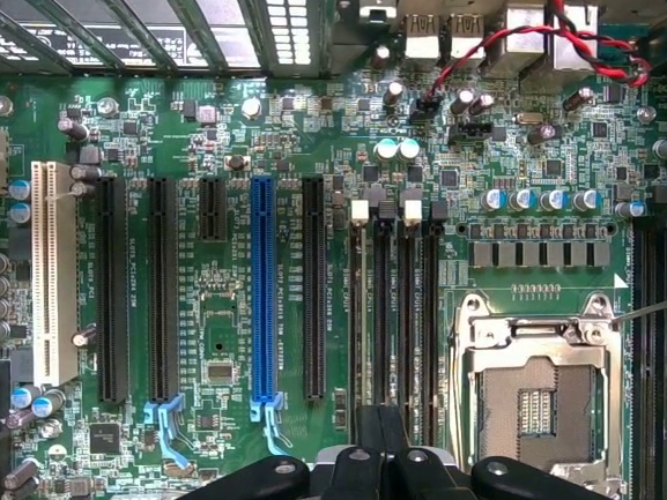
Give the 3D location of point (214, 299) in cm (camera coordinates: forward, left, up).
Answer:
(19.2, 5.0, -2.1)

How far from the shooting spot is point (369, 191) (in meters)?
0.189

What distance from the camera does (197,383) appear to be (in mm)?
192

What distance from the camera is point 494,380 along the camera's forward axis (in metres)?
0.193

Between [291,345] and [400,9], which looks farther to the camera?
[291,345]

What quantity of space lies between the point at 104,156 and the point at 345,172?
10.0 centimetres

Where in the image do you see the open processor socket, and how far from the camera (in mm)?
(542, 410), 195 mm

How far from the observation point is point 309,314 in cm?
18.4

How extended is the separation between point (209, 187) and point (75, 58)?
0.237ft

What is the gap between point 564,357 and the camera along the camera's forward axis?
192mm

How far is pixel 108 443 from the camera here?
19.0 cm

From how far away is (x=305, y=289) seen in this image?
18.4 centimetres

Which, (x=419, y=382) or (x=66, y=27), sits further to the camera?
(x=419, y=382)

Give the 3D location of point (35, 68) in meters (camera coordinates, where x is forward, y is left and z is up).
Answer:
(0.182, 0.119, 0.072)

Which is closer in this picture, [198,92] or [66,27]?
[66,27]

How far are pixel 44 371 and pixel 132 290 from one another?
0.043 metres

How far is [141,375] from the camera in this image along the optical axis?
190mm

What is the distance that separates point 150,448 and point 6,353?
71 millimetres
